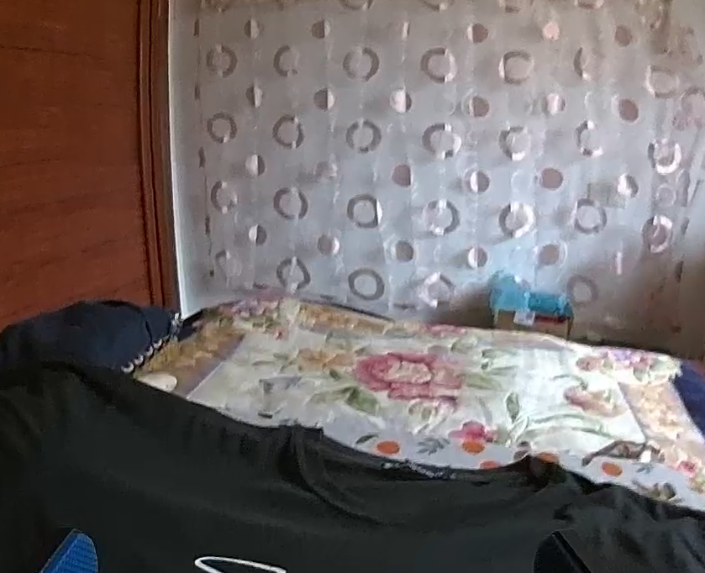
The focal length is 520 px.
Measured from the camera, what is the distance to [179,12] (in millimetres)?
2038

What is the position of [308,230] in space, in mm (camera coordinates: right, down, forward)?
(-177, -232, 2159)

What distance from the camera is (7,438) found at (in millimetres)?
311

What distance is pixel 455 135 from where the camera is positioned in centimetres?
194.9

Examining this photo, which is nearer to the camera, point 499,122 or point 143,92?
point 143,92

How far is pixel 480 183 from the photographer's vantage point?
1.973 meters

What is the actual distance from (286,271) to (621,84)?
1.587 meters

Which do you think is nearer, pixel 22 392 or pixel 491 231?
pixel 22 392

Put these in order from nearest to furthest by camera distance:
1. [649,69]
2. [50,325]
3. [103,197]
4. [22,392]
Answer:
[22,392]
[50,325]
[103,197]
[649,69]

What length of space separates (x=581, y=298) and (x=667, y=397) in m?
0.915

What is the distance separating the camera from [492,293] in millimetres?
2016

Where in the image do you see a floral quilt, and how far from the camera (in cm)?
(439,383), 114.9 cm

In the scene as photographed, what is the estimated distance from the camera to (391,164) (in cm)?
202.7

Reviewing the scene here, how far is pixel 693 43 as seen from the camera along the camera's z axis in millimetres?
1606

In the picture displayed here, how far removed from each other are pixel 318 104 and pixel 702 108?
1541 mm

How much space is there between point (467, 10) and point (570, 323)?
49.25 inches

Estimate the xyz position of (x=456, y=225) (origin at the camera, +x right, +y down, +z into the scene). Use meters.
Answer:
(0.406, -0.246, 2.030)

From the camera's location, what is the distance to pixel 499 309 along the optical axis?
1.900 m
